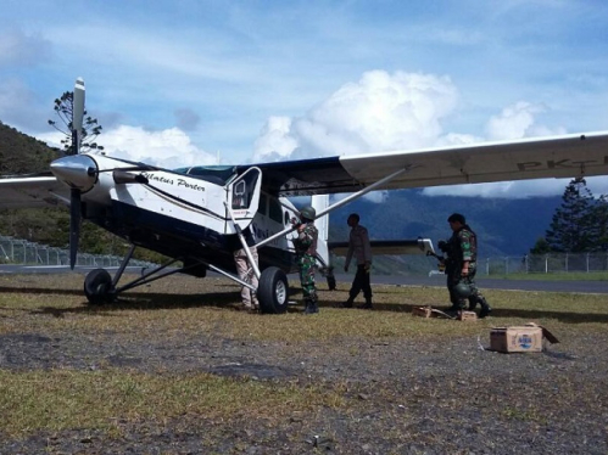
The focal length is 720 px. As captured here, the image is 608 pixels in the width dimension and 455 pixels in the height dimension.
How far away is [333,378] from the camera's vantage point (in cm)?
567

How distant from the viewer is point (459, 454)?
3842 millimetres

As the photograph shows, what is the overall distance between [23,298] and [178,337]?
6.09 metres

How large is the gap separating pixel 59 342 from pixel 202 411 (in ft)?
10.6

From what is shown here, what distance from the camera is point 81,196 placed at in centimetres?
1021

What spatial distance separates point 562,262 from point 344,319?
1781 inches

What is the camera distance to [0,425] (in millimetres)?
3981

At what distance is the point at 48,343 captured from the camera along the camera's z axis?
7.00 meters

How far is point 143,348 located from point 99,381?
1.88 m

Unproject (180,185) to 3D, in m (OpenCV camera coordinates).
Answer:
(-1.96, -0.67, 11.33)

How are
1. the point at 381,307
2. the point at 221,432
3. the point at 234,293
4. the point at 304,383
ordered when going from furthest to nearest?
the point at 234,293 > the point at 381,307 > the point at 304,383 > the point at 221,432

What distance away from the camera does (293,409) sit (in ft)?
15.1

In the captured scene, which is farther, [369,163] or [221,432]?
[369,163]

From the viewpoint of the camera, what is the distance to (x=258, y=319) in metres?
10.4

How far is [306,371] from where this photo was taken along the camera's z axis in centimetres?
597

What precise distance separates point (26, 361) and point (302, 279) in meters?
6.34

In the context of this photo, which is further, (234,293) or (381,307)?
(234,293)

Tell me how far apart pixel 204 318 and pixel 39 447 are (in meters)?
6.56

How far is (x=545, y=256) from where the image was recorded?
51980mm

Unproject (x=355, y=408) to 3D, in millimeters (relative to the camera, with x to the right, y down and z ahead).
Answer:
(334, 1186, 4716)

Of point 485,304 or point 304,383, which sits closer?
point 304,383

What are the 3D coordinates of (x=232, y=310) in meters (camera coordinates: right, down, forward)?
(-1.18, 1.37, 11.74)

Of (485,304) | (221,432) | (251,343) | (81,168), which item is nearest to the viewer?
(221,432)
